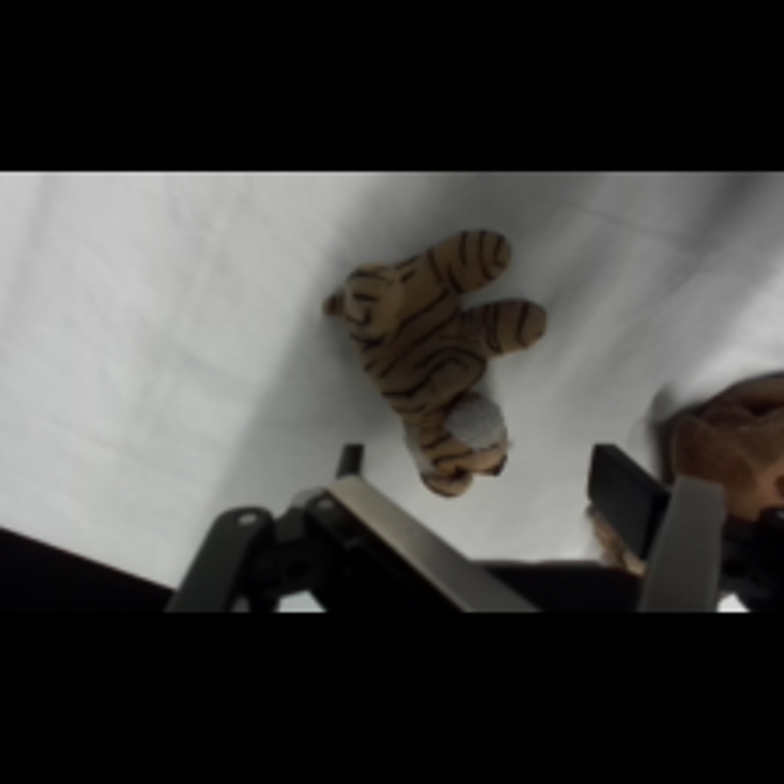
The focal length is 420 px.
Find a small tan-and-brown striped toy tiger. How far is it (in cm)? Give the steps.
Position in the image: (411, 330)
Opposite edges: (387, 395), (538, 307)
Size in pixels = √((538 - 387)² + (395 - 307)²) = 175 px
Actual size ≈ 9.0 cm
Depth = focal length × actual size / size in pixels = 420 × 9.0 / 175 = 21.6 cm
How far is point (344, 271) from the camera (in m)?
0.246
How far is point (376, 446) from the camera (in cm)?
28.0
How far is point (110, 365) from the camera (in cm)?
25.9
